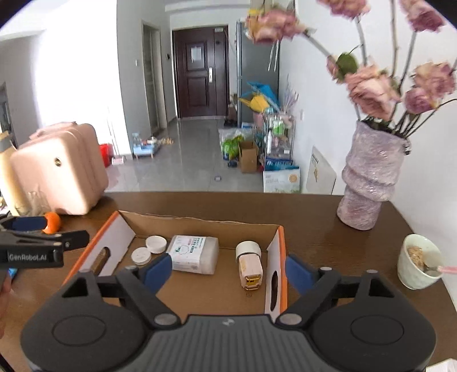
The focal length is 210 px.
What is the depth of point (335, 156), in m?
1.04
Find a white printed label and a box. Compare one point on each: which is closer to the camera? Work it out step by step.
White printed label: pixel (186, 249), depth ≈ 35.5 cm
Box: pixel (248, 147), depth ≈ 230.8 cm
Comparison: 35.5 < 230.8
Closer: white printed label
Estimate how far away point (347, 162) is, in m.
0.42
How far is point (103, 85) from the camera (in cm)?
202.2
